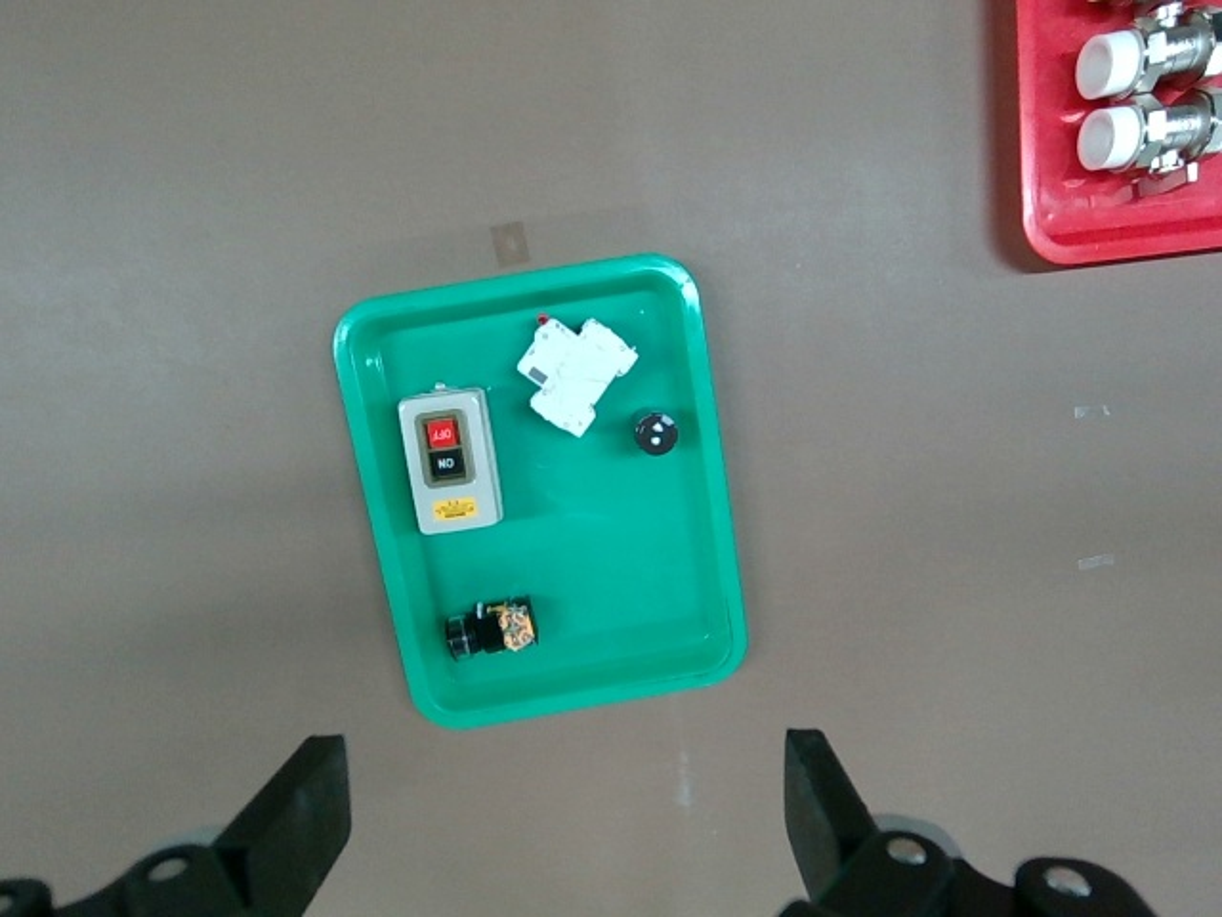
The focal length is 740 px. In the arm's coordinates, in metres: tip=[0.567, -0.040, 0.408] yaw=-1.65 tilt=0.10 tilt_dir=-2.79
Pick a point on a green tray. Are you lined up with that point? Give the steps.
Green tray: pixel (613, 535)
Going straight down, the gripper lands at: (580, 450)
Gap right in the picture: about 0.024 m
Gap up in the picture: about -0.068 m
Picture right, in the arm's axes = (cos(yaw), sin(yaw)) = (cos(-1.65), sin(-1.65)) = (-0.079, -0.997)
Picture up, in the arm's axes = (-sin(yaw), cos(yaw)) = (0.997, -0.079)
Move = gap right * picture right + gap up * picture up = 0.024 * (-0.079, -0.997) + (-0.068) * (0.997, -0.079) = (-0.070, -0.019) m
Target = tip + move = (0.567, -0.040) + (-0.070, -0.019) = (0.497, -0.059) m
Distance to move = sqrt((-0.070)^2 + (-0.019)^2) = 0.073 m
Lined up (within 0.02 m)? 0.073 >= 0.02, so no
